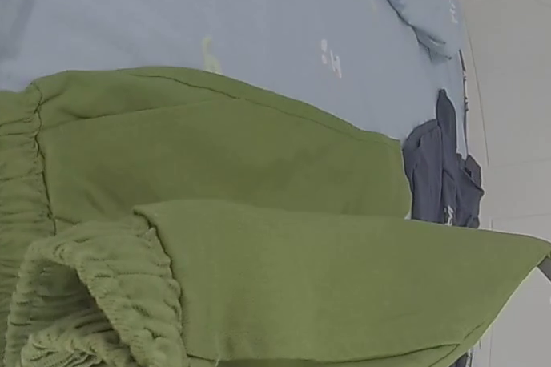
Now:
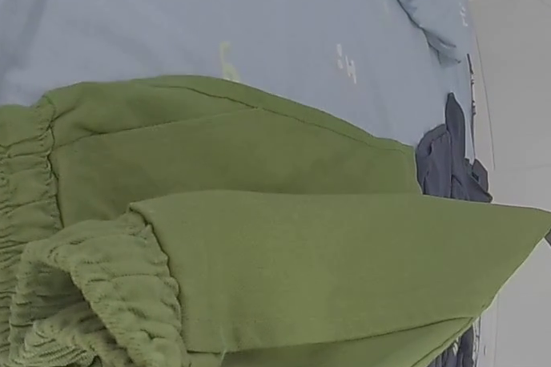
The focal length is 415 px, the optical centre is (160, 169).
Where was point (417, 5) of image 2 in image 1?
[406, 2]
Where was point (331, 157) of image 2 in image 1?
[314, 147]
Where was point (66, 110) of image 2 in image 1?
[53, 95]
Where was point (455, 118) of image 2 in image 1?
[446, 113]
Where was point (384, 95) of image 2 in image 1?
[370, 90]
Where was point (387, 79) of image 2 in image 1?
[373, 74]
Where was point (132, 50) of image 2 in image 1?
[117, 43]
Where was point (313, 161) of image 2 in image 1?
[295, 150]
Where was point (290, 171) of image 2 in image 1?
[271, 159]
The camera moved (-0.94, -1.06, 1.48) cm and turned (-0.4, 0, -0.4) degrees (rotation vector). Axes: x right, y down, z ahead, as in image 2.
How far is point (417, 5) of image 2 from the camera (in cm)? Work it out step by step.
In image 1: (406, 2)
Lens distortion: too large to triangulate
Depth by eye ≈ 59.7 cm
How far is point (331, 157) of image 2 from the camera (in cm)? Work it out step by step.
In image 1: (314, 147)
Lens distortion: too large to triangulate
Depth by eye ≈ 33.0 cm
